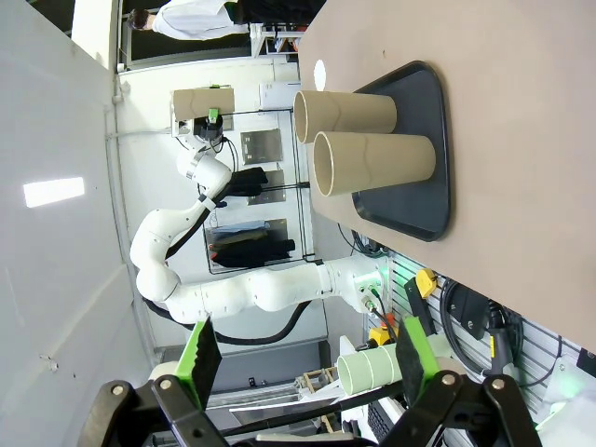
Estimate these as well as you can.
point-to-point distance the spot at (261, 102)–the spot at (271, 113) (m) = 0.19
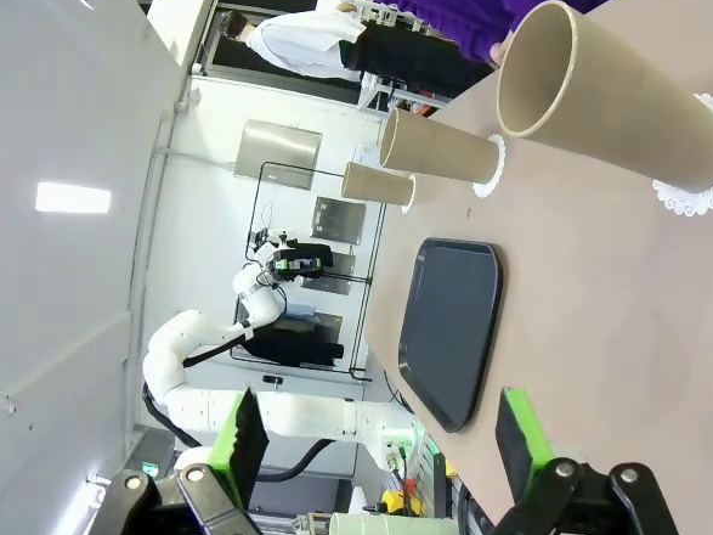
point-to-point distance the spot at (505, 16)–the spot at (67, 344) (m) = 3.31
